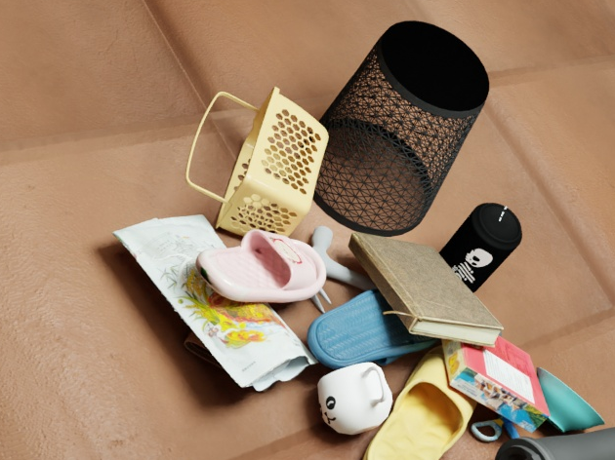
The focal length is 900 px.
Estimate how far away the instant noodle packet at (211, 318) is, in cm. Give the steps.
Edge pixels: (153, 219), (284, 381)
Actual size ≈ 25.7 cm
Size in the image = √((284 - 153)² + (381 - 219)²) = 208 px
Depth = focal length × actual size / size in the image = 900 × 25.7 / 208 = 111.2 cm
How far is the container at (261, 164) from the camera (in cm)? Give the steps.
Edge pixels: (277, 87), (278, 234)
Actual size ≈ 20.0 cm
Size in the image = √((278 - 277)² + (234 - 87)²) = 147 px
Depth = focal length × actual size / size in the image = 900 × 20.0 / 147 = 122.4 cm
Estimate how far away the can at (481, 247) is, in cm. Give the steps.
Edge pixels: (511, 210), (454, 271)
Actual size ≈ 12.1 cm
Size in the image = √((511 - 454)² + (271 - 210)²) = 83 px
Depth = focal length × actual size / size in the image = 900 × 12.1 / 83 = 131.2 cm
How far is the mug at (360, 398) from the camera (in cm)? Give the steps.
Edge pixels: (318, 398), (393, 399)
Actual size ≈ 9.3 cm
Size in the image = √((393 - 318)² + (399 - 398)²) = 75 px
Depth = focal length × actual size / size in the image = 900 × 9.3 / 75 = 111.6 cm
